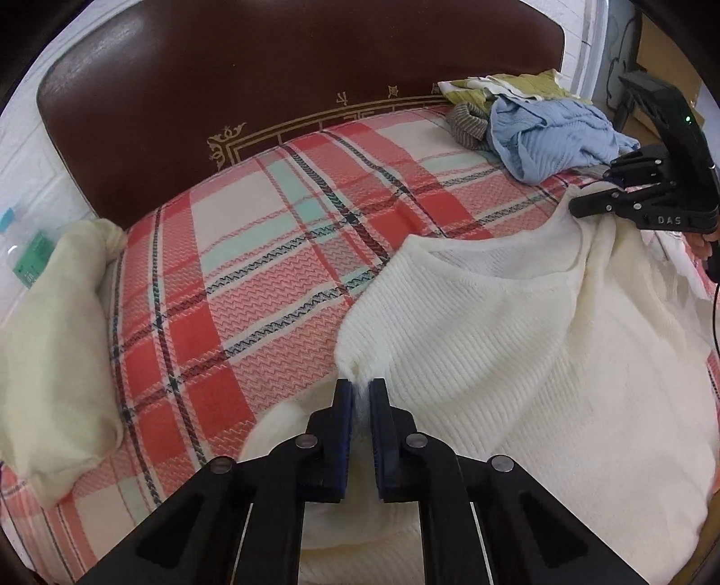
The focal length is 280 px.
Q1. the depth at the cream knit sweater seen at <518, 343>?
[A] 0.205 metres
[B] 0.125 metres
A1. [B] 0.125 metres

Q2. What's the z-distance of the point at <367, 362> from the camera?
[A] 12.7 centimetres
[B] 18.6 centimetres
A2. [A] 12.7 centimetres

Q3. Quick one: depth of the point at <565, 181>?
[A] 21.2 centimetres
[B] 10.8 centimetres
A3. [A] 21.2 centimetres

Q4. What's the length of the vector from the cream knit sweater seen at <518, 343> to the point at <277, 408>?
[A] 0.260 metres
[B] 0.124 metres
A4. [B] 0.124 metres

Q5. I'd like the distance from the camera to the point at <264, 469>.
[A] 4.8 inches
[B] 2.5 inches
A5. [B] 2.5 inches

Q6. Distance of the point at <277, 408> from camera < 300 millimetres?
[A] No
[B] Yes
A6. [B] Yes

